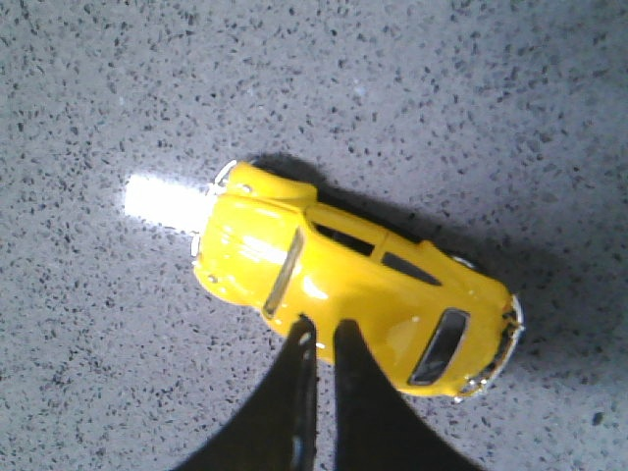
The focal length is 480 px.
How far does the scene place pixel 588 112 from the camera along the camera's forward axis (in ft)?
0.50

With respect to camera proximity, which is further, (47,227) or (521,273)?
(47,227)

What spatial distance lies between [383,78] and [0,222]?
0.551 feet

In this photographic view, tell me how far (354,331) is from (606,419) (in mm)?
111

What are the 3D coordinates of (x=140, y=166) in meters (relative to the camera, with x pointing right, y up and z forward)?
(-0.069, 0.023, 0.187)

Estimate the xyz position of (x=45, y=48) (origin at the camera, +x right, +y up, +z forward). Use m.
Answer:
(-0.106, 0.069, 0.189)

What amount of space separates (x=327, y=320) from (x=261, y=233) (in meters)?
0.03

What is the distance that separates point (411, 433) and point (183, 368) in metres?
0.14

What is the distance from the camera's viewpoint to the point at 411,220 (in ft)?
0.55

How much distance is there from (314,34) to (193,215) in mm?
80

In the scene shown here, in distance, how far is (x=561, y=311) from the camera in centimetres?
16.1

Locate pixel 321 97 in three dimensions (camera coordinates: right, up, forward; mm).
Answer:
(1, 45, 169)

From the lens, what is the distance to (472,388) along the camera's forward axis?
0.504ft

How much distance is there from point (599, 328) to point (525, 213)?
1.76 inches

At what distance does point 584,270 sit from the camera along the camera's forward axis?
0.519 feet

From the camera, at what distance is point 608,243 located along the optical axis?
0.15 meters

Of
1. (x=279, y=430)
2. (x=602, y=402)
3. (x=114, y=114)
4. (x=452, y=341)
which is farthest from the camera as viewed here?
(x=114, y=114)

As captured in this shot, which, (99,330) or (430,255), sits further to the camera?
(99,330)

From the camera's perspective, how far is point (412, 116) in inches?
6.43

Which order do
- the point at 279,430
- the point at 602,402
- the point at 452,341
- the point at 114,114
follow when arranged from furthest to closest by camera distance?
the point at 114,114, the point at 602,402, the point at 452,341, the point at 279,430

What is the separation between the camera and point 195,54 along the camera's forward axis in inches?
6.96

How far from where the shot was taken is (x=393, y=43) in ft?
0.53

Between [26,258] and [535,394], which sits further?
[26,258]
